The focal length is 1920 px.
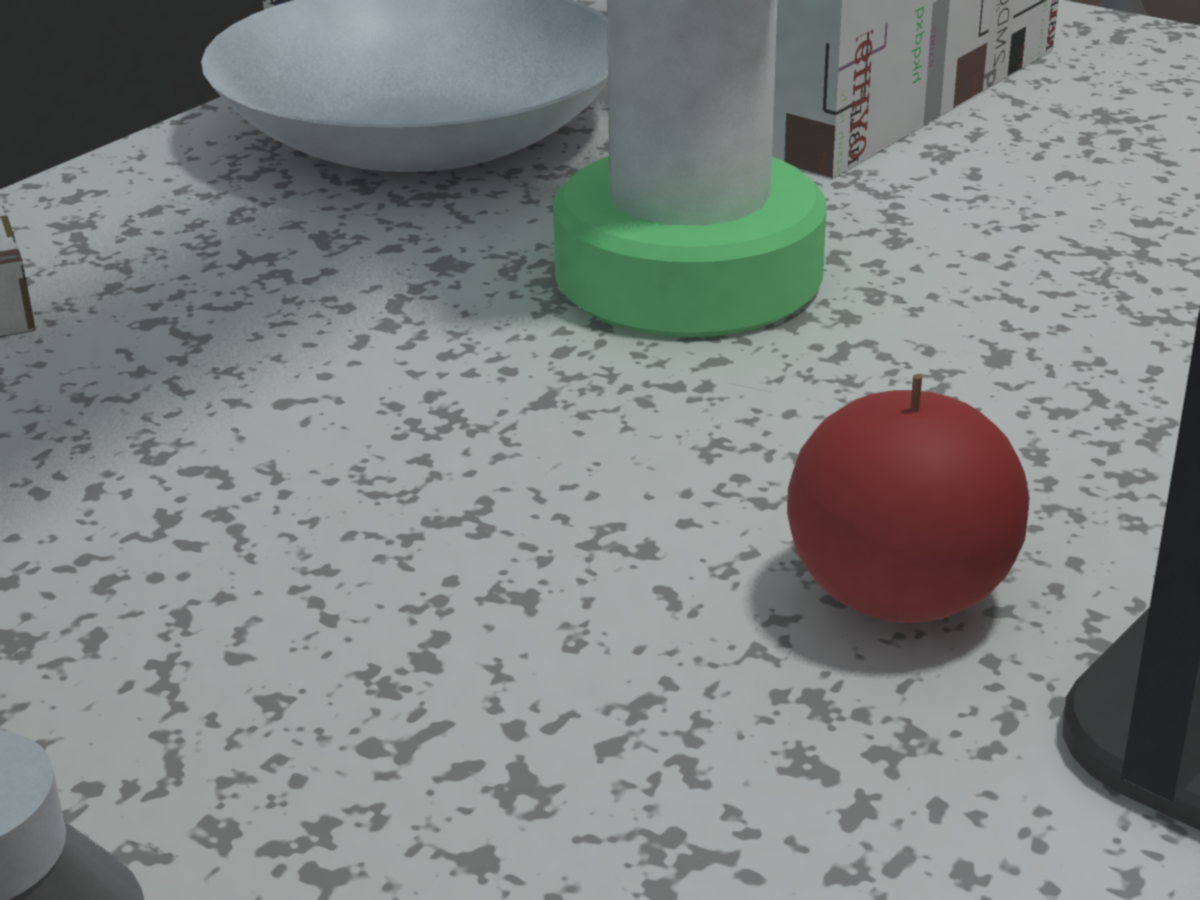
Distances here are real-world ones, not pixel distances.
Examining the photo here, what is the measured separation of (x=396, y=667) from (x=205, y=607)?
0.207 feet

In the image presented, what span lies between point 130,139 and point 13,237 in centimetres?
16.4

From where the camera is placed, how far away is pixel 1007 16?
0.864 metres

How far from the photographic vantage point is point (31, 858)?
308 millimetres

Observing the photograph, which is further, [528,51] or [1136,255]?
[528,51]

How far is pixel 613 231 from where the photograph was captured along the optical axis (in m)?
0.665

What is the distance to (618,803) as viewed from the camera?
466 millimetres

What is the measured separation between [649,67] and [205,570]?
0.227 m

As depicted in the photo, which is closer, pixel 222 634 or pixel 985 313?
pixel 222 634

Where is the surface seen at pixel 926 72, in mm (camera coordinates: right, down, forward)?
(140, -162, 821)

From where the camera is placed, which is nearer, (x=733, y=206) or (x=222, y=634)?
(x=222, y=634)

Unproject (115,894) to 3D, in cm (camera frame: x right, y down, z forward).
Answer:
(-8.3, 7.6, 32.7)

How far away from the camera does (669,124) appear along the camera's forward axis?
64.9 cm

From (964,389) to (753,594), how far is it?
13.9cm

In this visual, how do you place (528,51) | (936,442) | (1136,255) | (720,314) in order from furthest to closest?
(528,51)
(1136,255)
(720,314)
(936,442)

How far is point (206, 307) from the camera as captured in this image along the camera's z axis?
2.285 feet

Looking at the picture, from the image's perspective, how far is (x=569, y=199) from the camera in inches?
27.10

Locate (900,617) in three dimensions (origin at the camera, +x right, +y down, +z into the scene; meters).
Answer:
(0.080, 0.045, 0.510)

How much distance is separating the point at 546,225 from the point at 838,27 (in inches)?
5.46

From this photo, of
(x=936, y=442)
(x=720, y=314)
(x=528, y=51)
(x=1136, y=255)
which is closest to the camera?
(x=936, y=442)

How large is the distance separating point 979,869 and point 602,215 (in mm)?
306

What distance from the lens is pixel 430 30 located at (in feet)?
2.913

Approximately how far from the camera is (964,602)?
507mm
